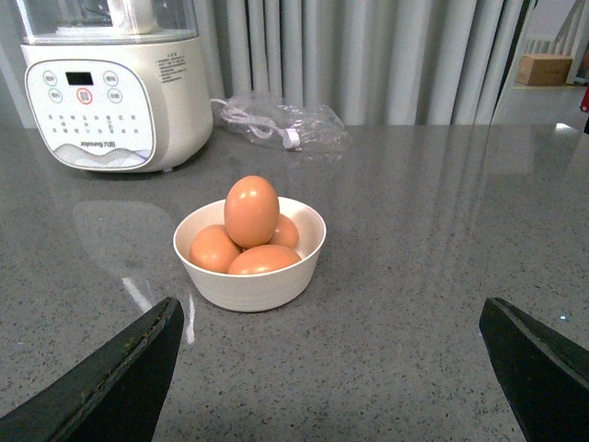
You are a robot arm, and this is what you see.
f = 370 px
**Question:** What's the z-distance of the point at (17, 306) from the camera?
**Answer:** 28.4 cm

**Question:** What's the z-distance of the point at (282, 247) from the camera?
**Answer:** 27.7 cm

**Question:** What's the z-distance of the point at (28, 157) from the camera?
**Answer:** 58.4 cm

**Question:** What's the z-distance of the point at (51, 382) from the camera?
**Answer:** 22.4 cm

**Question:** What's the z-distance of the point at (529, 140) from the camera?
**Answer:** 61.6 cm

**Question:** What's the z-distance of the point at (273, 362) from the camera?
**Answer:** 23.6 cm

